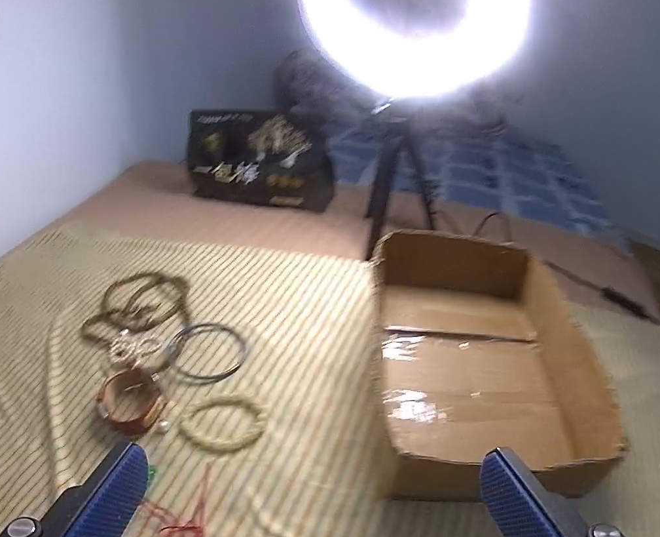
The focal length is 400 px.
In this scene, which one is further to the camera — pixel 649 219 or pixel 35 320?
pixel 649 219

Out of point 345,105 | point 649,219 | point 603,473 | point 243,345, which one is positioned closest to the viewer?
point 603,473

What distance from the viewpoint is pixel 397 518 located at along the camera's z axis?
0.718ft

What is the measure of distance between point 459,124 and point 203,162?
0.86 metres

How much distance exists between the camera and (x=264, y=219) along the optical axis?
1.923 ft

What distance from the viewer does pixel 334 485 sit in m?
0.24

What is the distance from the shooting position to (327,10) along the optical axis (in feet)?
1.40

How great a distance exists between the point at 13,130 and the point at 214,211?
385 millimetres

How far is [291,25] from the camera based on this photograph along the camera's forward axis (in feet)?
4.13

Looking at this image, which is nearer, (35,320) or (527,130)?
(35,320)

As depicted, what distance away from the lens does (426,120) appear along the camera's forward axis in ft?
3.89

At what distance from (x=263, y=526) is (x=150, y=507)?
0.260ft

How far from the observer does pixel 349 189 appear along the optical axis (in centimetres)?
70.2

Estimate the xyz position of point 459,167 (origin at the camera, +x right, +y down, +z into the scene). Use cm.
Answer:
(31.2, -25.1, 92.6)

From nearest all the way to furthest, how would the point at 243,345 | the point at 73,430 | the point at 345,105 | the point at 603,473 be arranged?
1. the point at 603,473
2. the point at 73,430
3. the point at 243,345
4. the point at 345,105

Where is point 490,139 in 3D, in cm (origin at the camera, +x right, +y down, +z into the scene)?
(50.9, -42.1, 117.2)

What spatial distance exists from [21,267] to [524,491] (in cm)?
62.3

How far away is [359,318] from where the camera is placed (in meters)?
0.39

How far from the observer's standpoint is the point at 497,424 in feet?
0.91

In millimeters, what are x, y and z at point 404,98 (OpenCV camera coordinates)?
(91, -208, 456)

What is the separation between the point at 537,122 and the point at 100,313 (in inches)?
67.29

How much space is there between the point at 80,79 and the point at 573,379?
0.85 m

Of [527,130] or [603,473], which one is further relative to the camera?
[527,130]
